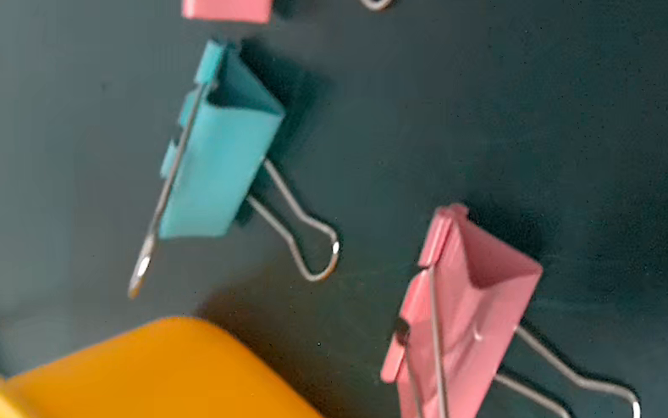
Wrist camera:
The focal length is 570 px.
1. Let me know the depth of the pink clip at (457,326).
About 11.9cm
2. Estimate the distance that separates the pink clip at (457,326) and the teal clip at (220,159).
About 7.8cm
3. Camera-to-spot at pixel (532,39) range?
About 10.9cm
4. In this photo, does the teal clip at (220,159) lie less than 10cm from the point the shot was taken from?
No
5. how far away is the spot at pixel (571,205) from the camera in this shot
About 11.2cm
